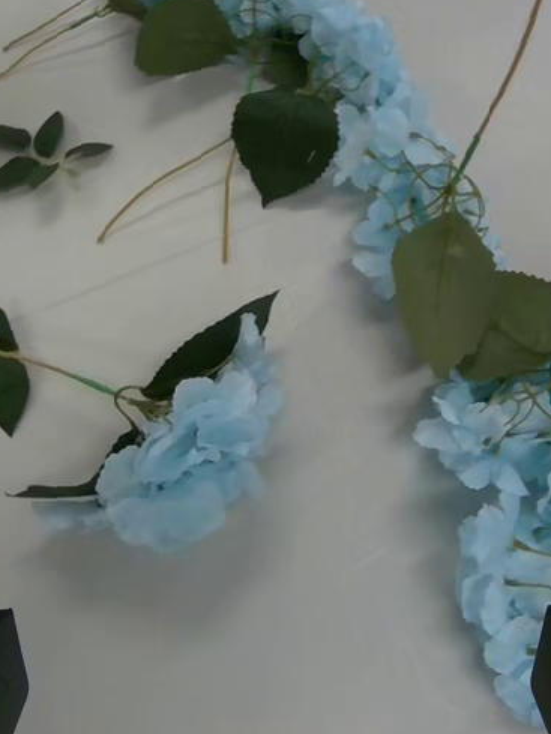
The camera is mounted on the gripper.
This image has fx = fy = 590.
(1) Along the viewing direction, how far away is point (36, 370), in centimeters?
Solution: 46.8cm or so.
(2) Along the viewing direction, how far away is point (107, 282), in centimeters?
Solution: 49.0cm or so.
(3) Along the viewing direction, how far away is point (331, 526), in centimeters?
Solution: 40.3cm or so.
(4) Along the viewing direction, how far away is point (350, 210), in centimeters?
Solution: 49.0cm or so.
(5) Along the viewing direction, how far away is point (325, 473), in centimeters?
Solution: 41.5cm or so.
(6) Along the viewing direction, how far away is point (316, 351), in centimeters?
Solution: 44.8cm or so.
